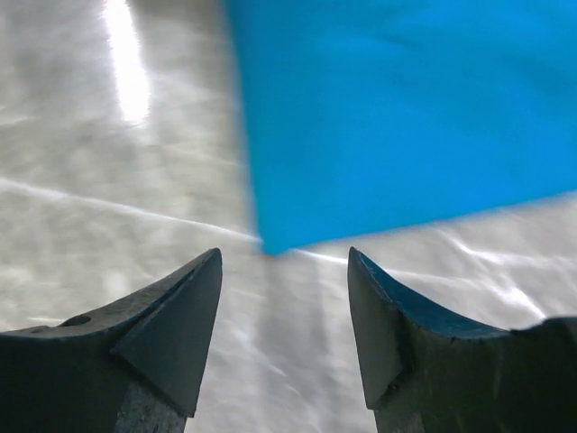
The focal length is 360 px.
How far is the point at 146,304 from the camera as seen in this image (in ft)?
0.291

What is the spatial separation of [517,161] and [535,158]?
0.013m

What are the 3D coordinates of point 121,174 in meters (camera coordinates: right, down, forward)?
(-0.101, -0.023, 0.203)

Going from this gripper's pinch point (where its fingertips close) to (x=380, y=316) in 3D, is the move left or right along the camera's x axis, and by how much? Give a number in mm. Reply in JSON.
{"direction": "right", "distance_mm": 27}

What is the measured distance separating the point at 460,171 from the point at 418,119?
42 millimetres

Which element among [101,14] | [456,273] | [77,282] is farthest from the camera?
[456,273]

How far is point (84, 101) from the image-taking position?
19.6 cm

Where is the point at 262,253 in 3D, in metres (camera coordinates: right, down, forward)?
(-0.020, 0.024, 0.219)

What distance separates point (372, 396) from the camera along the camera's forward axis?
10.1 cm

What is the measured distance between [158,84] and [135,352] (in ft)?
0.550

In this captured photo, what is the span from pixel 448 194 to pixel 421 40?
93mm

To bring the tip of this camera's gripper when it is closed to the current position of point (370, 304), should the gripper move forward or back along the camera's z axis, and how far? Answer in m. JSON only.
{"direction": "back", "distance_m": 0.046}

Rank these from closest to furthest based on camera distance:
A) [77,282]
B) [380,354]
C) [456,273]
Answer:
1. [380,354]
2. [77,282]
3. [456,273]

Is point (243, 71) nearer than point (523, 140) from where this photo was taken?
Yes

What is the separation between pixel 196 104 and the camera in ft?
0.661

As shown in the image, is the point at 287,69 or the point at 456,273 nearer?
the point at 287,69

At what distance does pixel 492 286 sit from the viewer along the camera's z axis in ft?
0.782

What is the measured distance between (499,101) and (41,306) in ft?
0.996

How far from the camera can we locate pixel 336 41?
0.201 meters

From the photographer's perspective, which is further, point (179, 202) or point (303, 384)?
point (303, 384)

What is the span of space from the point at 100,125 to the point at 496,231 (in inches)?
9.94

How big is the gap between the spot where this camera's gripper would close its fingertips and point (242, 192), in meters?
0.075

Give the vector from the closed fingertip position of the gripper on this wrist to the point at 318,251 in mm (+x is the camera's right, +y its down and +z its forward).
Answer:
(20, 4, 73)

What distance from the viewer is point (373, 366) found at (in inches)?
3.90

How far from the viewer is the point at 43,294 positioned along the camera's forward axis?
21.0cm

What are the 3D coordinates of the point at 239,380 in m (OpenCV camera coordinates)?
(-0.037, 0.108, 0.231)

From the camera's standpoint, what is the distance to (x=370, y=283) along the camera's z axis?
4.14 inches
